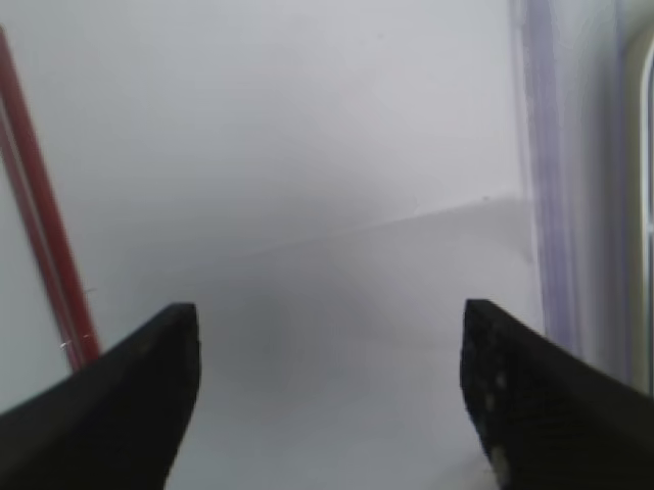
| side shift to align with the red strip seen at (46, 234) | left: 92 mm |
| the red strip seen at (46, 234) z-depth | 164 mm |
